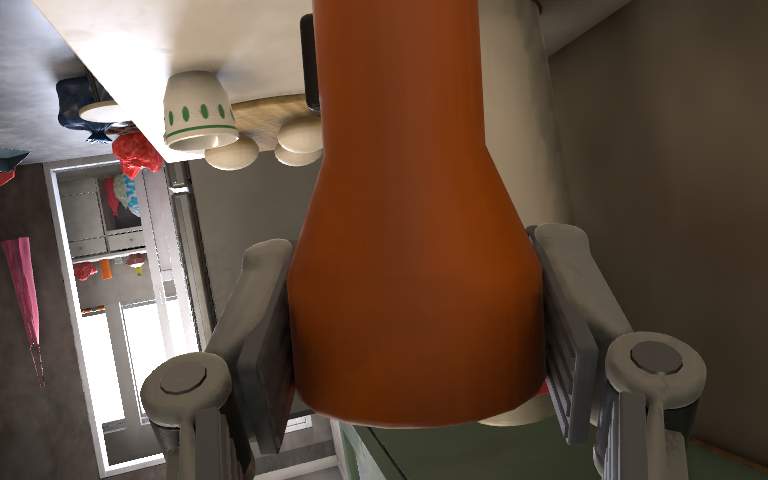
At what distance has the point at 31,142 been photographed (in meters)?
3.805

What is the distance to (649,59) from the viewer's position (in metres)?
0.566

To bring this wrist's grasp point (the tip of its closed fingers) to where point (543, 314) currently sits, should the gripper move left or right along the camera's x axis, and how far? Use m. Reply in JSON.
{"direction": "right", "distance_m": 0.025}

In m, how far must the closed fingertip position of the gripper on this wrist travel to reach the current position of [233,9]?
0.367

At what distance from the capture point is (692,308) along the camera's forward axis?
56.8cm

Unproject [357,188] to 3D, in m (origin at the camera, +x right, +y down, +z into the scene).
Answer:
(-0.005, -0.009, 0.110)

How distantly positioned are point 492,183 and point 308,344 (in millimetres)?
47

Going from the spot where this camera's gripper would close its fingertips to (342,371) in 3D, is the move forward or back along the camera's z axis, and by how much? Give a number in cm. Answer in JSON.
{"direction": "back", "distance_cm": 2.8}

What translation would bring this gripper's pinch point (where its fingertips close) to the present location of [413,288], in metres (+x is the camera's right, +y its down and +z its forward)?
(-0.002, -0.007, -0.034)

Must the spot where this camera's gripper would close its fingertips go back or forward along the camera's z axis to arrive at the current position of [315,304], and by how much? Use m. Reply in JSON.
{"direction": "back", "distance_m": 0.026}

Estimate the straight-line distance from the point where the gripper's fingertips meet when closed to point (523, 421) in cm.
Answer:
37.7

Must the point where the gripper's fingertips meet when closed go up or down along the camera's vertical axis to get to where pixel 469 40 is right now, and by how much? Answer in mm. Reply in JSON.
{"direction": "up", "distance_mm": 53}

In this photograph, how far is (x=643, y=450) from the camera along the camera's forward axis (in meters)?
0.082

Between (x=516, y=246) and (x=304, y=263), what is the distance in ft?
0.133

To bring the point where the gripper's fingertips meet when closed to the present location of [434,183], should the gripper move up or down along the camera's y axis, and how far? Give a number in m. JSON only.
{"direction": "up", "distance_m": 0.025}

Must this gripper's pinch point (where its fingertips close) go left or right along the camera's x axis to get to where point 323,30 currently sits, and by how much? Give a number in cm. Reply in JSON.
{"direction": "left", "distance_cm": 1.9}

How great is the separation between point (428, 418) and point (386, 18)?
71 millimetres

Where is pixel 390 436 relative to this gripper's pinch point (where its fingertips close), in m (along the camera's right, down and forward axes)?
(0.001, 0.237, 0.626)

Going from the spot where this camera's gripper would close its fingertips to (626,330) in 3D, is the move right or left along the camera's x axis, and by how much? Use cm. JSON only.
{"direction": "right", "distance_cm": 3.6}

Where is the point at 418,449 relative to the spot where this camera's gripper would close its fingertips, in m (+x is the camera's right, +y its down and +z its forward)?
(0.033, 0.231, 0.564)
